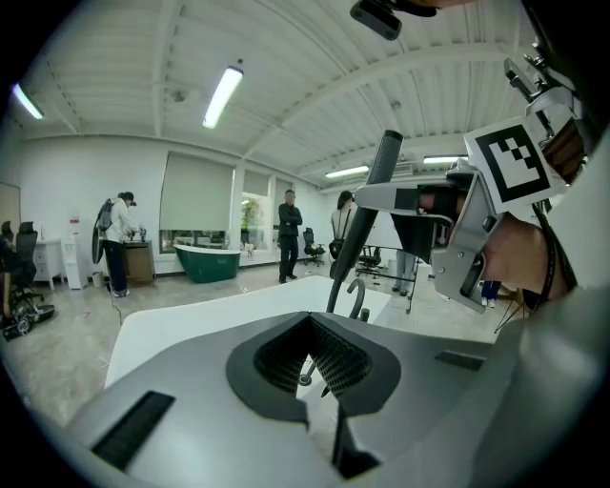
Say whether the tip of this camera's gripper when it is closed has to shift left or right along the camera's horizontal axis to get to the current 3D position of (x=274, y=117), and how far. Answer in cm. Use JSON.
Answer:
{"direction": "left", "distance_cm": 54.6}

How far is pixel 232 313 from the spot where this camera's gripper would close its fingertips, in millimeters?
882

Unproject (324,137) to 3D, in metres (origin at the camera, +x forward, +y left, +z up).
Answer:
(2.451, -0.346, 2.032)

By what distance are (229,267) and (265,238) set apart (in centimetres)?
154.7

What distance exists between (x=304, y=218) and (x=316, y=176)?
142.0cm

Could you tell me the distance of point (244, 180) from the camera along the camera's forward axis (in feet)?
10.538

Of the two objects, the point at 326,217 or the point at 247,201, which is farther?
the point at 326,217

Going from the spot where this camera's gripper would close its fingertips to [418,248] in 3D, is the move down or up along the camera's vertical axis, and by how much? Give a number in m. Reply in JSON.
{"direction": "up", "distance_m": 0.045}

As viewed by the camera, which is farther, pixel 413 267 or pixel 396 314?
pixel 413 267

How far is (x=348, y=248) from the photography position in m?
0.189

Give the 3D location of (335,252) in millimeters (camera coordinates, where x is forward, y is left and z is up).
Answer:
(1765, -350, -132)

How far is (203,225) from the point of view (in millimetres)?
2742

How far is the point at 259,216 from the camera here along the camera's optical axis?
3.707 meters

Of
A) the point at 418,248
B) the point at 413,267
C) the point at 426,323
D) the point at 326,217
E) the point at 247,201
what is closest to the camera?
the point at 418,248

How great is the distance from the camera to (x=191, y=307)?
1.985ft

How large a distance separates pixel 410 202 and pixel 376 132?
9.843 ft

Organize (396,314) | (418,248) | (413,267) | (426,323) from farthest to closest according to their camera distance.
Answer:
(413,267) → (396,314) → (426,323) → (418,248)

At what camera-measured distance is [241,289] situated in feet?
7.272

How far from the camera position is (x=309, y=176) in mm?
4297

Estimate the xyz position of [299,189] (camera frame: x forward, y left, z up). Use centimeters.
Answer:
(444.3, 22.6, 167.5)

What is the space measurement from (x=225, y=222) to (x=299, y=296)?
281.3 centimetres

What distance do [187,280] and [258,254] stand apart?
178.3cm

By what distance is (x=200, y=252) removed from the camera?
2.099 meters

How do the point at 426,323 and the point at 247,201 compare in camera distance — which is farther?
the point at 247,201

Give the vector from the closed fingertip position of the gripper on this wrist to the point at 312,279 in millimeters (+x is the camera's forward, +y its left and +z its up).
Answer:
(1184, -41, -298)

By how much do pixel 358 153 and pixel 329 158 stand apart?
2.392 feet

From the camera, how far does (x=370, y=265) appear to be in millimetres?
3234
